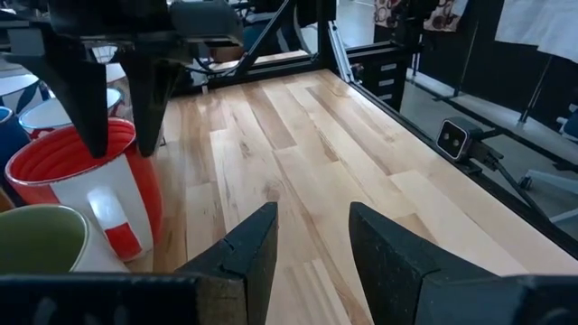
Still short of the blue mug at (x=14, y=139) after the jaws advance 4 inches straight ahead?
Yes.

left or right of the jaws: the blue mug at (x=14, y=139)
Left.

